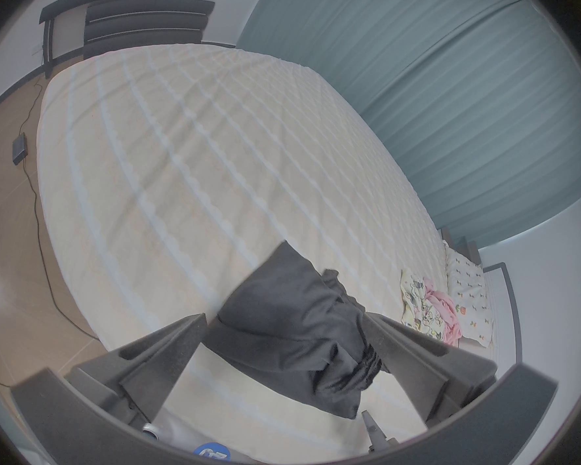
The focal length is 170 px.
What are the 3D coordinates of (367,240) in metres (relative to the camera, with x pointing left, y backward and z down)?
(-0.201, -0.428, 0.020)

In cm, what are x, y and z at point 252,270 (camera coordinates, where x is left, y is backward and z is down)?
(5.4, -23.8, 5.4)

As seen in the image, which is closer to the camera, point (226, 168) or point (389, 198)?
point (226, 168)

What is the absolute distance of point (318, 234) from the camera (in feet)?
1.101

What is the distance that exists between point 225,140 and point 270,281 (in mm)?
272

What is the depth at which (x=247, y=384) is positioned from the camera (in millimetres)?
172

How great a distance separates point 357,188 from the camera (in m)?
0.501

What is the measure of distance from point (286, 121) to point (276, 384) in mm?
579

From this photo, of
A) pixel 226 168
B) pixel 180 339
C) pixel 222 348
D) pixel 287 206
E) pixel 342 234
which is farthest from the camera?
pixel 342 234

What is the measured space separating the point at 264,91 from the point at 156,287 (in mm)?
591

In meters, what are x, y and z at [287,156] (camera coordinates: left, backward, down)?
(0.007, -0.372, -0.174)

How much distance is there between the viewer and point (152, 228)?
0.180m

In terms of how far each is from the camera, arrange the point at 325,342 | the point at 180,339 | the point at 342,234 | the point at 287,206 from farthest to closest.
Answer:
1. the point at 342,234
2. the point at 287,206
3. the point at 325,342
4. the point at 180,339

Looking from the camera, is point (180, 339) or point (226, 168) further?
point (226, 168)

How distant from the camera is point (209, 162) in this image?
0.848 ft

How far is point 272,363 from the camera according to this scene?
189 millimetres

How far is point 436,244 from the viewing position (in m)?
0.913

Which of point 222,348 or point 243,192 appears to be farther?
point 243,192

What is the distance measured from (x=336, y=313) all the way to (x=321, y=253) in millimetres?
114

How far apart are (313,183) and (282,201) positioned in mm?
112

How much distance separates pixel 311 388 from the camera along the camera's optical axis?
203 millimetres

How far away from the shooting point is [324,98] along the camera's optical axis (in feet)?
2.355

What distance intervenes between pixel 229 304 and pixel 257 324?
4.5 cm
